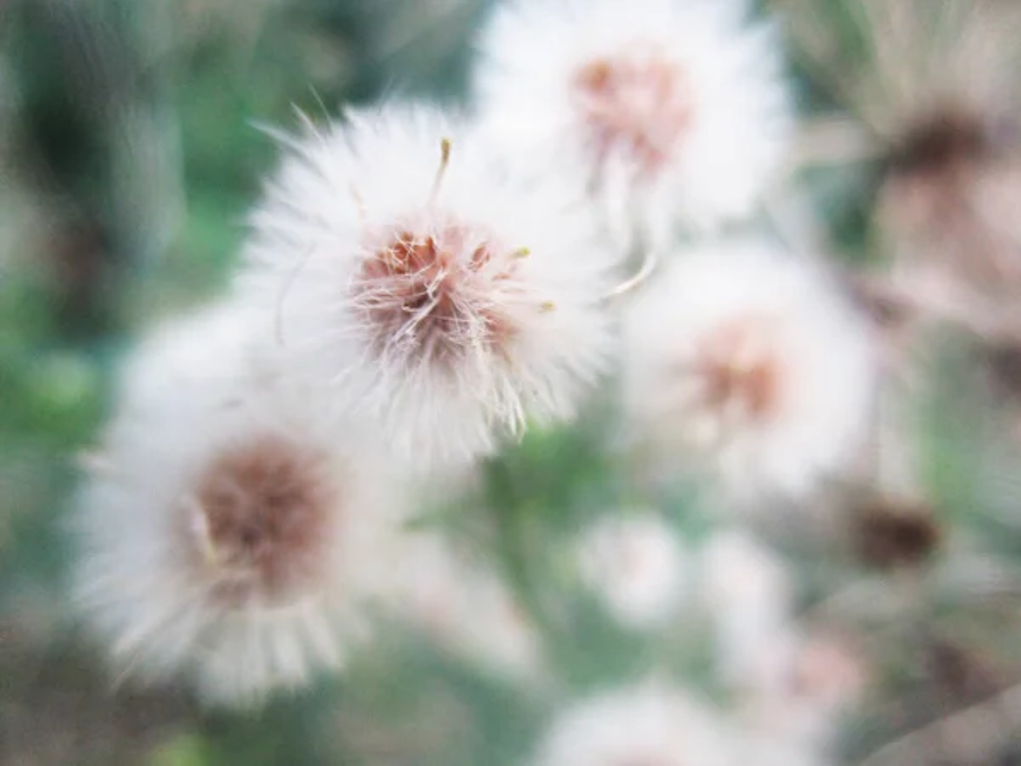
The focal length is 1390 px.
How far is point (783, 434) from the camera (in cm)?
8.9
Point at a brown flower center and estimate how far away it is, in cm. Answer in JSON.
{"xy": [264, 520], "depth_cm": 7.6}
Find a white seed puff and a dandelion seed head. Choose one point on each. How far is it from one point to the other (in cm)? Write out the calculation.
White seed puff: at (225, 521), depth ≈ 7.6 cm
Dandelion seed head: at (429, 285), depth ≈ 6.6 cm
Gap in the image plane ≈ 1.7 cm
Depth gap = 7.6 - 6.6 = 1.0 cm
Total distance = sqrt(gap in the image plane^2 + depth gap^2) = sqrt(1.7^2 + 1.0^2) = 2.0 cm
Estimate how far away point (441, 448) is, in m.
0.066
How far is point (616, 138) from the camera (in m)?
0.080
